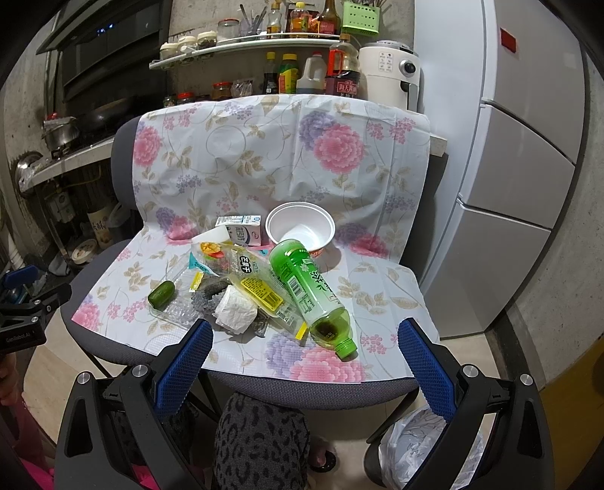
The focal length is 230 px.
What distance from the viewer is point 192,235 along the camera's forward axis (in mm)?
575

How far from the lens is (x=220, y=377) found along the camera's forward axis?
0.303 metres

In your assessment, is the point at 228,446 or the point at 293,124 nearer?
the point at 228,446

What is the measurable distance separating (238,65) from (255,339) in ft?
3.281

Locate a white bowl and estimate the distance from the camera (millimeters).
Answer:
(300,228), 566 millimeters

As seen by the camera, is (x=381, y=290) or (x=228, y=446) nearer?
(x=228, y=446)

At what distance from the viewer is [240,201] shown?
53.3 cm

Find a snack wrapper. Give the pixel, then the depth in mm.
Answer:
(242, 271), 353 mm

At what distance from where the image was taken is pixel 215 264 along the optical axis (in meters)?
0.344

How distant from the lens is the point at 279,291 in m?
0.393

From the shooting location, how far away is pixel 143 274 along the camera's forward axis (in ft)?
1.481

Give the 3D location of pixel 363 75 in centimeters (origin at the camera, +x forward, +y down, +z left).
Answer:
(58.1, -60.2, -19.6)

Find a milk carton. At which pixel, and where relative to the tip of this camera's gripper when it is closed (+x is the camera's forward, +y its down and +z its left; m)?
[242,228], offset (0.401, -0.103, 0.147)

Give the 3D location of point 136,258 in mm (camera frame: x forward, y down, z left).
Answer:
(499, 4, 444)

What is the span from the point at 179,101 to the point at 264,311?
97.6cm

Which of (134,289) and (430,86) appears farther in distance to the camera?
(430,86)

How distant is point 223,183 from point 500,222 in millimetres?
738

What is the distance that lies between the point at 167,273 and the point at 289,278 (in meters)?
0.296

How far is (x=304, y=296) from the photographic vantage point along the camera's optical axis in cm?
34.8

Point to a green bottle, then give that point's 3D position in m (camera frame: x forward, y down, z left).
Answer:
(310,290), at (0.349, 0.051, -0.009)

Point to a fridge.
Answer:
(521, 189)

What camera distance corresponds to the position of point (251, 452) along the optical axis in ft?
0.767

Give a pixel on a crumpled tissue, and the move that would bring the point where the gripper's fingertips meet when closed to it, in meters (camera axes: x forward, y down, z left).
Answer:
(236, 311), offset (0.191, 0.043, 0.099)
